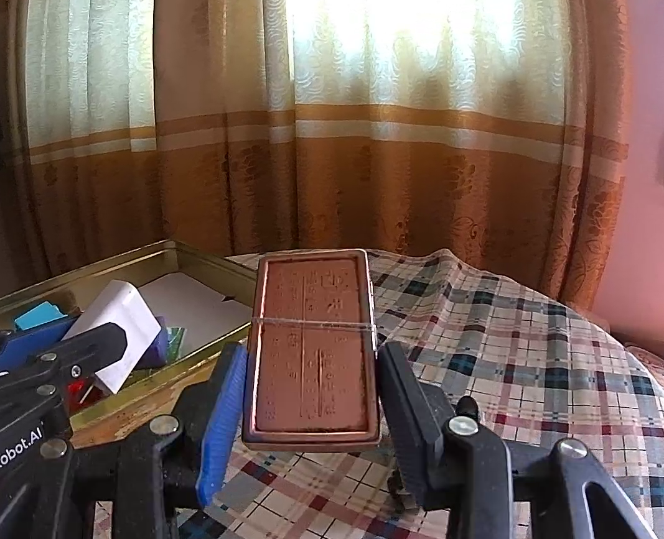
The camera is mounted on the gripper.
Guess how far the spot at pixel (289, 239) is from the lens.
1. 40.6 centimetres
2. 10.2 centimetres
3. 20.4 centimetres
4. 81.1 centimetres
4.
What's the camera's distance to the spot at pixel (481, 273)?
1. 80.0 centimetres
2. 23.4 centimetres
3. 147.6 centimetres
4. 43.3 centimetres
4.
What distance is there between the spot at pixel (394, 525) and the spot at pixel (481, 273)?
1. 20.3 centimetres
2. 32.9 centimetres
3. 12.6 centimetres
2.
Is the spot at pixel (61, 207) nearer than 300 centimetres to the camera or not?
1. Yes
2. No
1.
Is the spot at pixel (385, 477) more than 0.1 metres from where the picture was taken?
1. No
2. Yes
2.
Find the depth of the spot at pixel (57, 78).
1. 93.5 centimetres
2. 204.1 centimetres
1.
